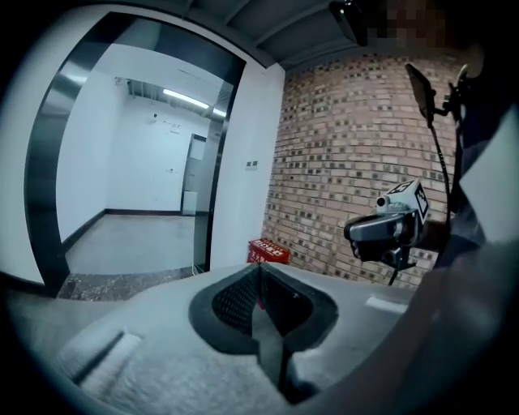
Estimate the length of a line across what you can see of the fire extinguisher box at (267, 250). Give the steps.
Real size: about 35.1 cm
Opposite edges: (249, 250), (287, 251)
Size in the image = sqrt((287 - 249)^2 + (251 - 250)^2) = 38 px
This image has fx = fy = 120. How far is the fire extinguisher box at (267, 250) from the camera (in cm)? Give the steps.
Depth = focal length * real size / size in the image = 120 * 35.1 / 38 = 110.8 cm
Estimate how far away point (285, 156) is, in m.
1.162
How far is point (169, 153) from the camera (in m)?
3.021
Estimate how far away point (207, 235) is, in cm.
108.0
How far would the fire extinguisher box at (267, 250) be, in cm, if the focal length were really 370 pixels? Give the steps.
Depth = focal length * real size / size in the image = 370 * 35.1 / 38 = 341.8 cm
